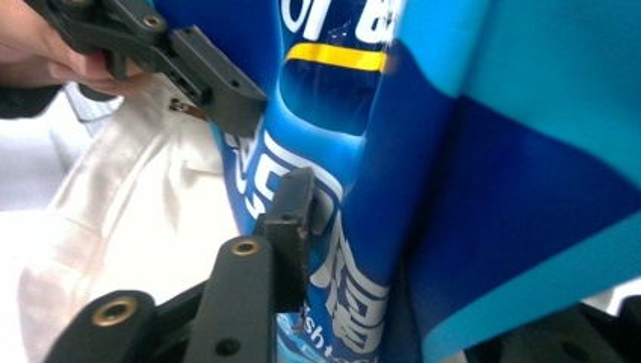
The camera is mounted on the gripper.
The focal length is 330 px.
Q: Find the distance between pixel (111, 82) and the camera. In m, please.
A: Its depth is about 0.181 m.
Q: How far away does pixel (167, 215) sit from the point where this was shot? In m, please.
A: 0.216 m or so.
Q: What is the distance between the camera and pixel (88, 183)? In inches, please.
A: I'd say 7.3 in.
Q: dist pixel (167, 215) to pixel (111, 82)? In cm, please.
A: That's roughly 8.6 cm.
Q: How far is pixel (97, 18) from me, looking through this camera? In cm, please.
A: Close to 11.7 cm.
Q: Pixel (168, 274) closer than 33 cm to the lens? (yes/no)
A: Yes
